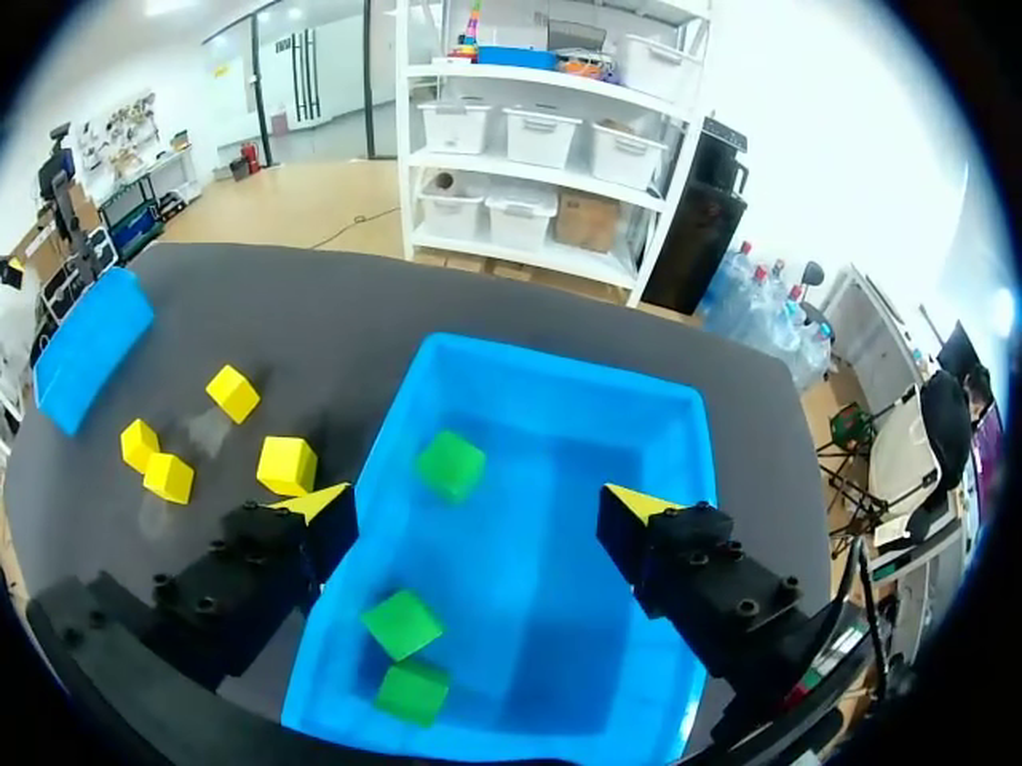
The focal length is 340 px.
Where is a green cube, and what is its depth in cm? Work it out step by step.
Position in the image: (452, 463)
Edges: (426, 447), (474, 483)
Size in the image = √((474 - 426)² + (483 - 447)²) = 60 px
Actual size ≈ 3.5 cm
Distance = focal length · actual size / size in the image = 340 · 3.5 / 60 = 19.8 cm
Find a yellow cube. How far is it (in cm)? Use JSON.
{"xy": [232, 391], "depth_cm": 20.2}
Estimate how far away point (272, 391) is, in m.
0.239
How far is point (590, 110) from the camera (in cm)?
117.4
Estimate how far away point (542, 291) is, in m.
0.339
